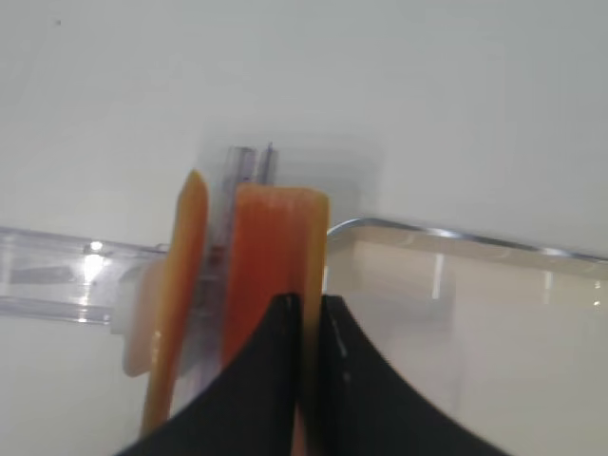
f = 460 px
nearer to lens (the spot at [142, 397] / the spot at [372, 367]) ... spot at [372, 367]
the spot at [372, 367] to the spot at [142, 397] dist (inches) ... 7
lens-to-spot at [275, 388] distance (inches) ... 3
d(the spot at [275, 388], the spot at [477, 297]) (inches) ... 8
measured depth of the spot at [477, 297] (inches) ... 10
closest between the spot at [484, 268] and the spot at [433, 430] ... spot at [433, 430]
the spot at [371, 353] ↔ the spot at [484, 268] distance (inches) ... 7
